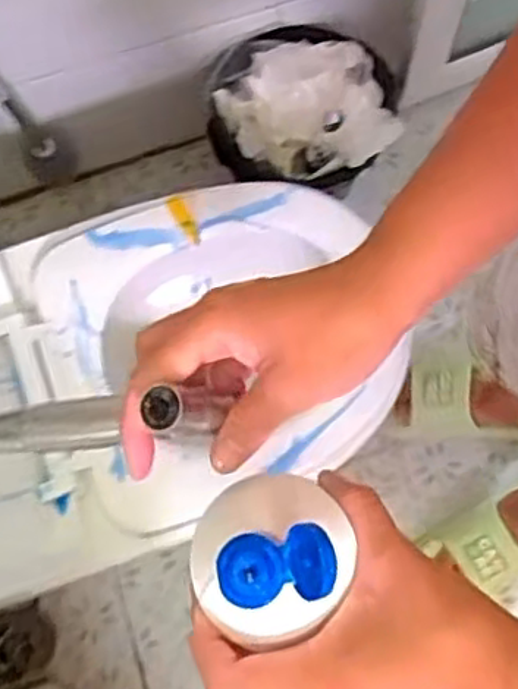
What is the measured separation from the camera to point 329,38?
124.2 cm

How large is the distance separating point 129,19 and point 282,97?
0.234 m

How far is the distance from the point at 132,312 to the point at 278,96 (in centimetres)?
36.7

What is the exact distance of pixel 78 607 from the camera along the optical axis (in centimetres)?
130.6

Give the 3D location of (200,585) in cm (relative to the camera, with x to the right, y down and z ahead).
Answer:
(-2.5, 10.4, 38.3)

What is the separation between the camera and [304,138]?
1209 millimetres

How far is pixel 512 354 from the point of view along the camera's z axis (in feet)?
2.481

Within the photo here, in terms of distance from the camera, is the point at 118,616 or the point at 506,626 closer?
the point at 506,626

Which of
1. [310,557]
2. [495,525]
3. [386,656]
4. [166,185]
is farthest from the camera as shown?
[166,185]

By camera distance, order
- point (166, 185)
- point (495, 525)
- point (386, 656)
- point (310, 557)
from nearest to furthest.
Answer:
point (310, 557) → point (386, 656) → point (495, 525) → point (166, 185)

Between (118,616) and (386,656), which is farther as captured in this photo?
(118,616)

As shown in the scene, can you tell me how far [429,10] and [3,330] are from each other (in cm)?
72.6

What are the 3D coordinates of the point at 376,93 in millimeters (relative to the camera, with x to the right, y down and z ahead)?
(170, -364, 1195)

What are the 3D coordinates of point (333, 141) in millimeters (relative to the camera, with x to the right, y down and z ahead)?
(105, -286, 1174)

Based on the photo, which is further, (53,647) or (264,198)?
(53,647)

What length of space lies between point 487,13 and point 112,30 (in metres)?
0.563

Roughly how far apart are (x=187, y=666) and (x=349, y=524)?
40.06 inches

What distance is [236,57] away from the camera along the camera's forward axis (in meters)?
1.228

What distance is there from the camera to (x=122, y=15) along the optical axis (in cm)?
108.8

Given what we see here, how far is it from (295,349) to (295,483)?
2.77 inches

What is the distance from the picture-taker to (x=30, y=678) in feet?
4.286

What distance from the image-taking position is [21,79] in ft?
3.690

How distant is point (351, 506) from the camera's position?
1.267ft
